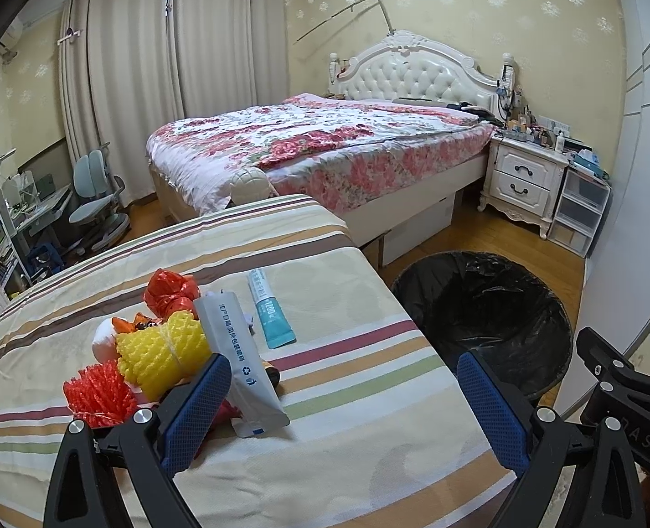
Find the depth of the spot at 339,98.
248.1 centimetres
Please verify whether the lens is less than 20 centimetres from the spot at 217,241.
no
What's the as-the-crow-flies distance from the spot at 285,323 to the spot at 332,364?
5.4 centimetres
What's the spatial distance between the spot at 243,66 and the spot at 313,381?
323.7 centimetres
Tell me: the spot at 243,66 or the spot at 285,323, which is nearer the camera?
the spot at 285,323
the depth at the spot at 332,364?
19.4 centimetres
